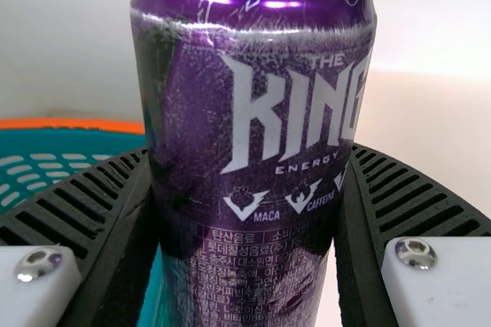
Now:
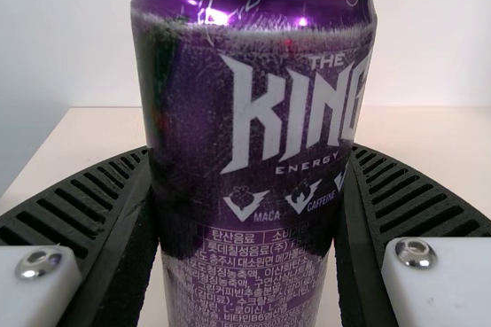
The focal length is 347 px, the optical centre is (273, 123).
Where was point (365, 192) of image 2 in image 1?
on the gripper
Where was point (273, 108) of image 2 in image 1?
moved
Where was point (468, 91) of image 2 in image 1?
out of view
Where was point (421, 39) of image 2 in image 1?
[487, 36]
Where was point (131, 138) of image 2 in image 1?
hidden
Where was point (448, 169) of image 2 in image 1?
[478, 137]
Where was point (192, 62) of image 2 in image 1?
on the gripper
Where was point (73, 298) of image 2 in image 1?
on the gripper
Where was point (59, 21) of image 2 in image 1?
hidden
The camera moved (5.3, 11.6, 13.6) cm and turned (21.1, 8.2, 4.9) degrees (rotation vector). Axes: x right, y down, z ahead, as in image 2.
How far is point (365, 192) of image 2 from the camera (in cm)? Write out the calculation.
In image 1: it moves with the camera, so can't triangulate
Depth by eye ≈ 9.6 cm
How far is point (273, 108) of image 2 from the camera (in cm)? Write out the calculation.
In image 1: it moved, so can't triangulate
Depth by eye ≈ 6.9 cm
